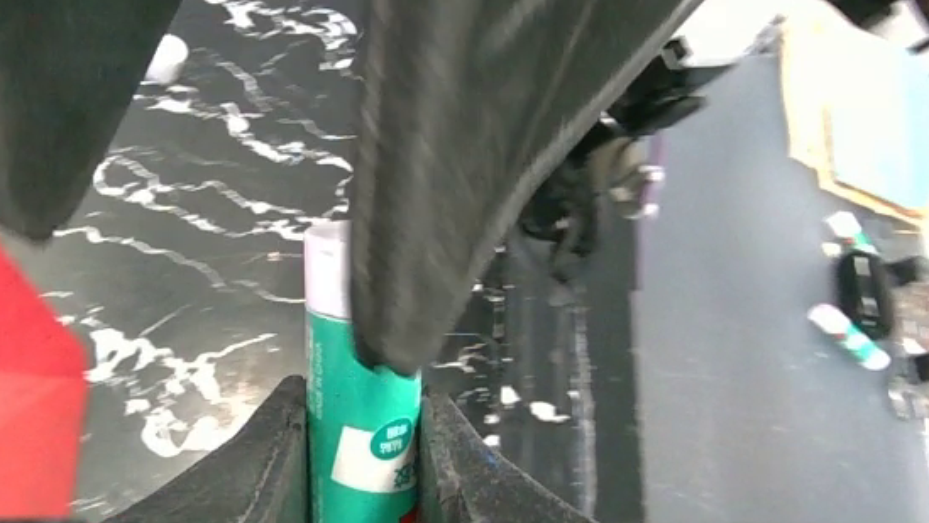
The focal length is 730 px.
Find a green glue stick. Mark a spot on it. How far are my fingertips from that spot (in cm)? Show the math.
Where the fingertips would meet: pixel (362, 392), depth ≈ 14.9 cm
Green glue stick: pixel (364, 400), depth ≈ 11.2 cm
Forward = object depth − fingertip depth = 11.2 − 14.9 = -3.7 cm
Right of the fingertips ≈ 0.1 cm
Down from the fingertips ≈ -0.3 cm
Total distance = √(forward² + right² + down²) = √((-3.7)² + 0.1² + (-0.3)²) = 3.7 cm
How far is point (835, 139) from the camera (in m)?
0.78
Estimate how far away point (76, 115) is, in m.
0.12
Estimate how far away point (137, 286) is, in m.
0.39
